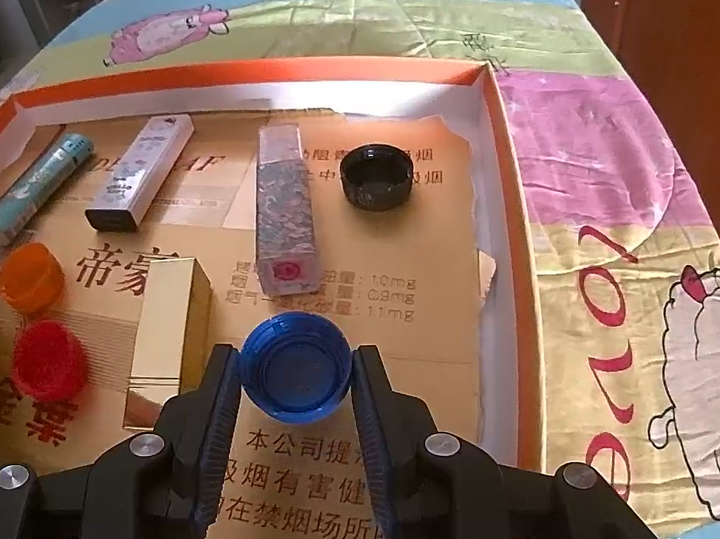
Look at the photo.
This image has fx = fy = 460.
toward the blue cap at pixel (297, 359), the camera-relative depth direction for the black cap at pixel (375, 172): closer
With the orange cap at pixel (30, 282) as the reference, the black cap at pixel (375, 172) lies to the right in the picture.
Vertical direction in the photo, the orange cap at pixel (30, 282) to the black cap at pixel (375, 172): up.
